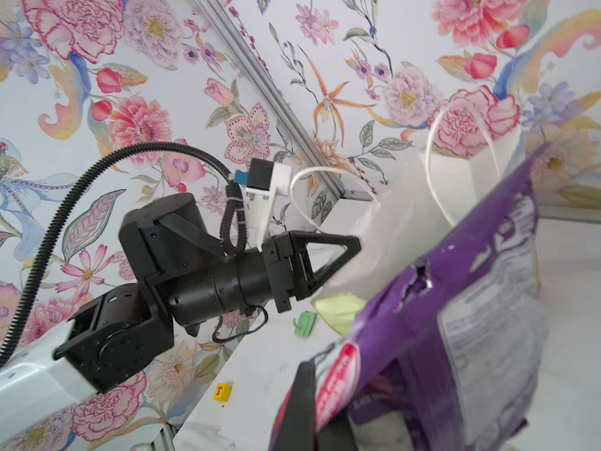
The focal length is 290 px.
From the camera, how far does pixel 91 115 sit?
578mm

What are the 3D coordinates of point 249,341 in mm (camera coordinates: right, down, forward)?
(-126, 266, 736)

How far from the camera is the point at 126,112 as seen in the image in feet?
1.99

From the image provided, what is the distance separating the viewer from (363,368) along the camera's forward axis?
7.3cm

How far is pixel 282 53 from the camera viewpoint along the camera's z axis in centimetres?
64.7

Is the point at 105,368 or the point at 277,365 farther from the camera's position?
the point at 277,365

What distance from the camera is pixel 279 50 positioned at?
647 mm

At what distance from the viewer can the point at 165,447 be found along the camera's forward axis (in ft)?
2.25

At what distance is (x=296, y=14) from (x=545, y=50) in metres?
0.42

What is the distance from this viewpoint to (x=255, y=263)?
11.83 inches

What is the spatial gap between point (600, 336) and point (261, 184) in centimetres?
44.4

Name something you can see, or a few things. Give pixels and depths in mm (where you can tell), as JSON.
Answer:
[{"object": "yellow cube", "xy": [222, 390], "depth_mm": 668}, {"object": "purple-red packet", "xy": [468, 303]}]

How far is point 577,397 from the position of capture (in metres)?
0.33

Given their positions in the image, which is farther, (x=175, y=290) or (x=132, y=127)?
(x=132, y=127)

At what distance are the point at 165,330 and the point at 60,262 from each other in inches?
18.04

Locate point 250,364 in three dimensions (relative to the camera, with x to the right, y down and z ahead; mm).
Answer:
(-112, 295, 683)

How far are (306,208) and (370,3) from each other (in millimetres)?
537

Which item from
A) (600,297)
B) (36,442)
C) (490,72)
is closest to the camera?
(600,297)
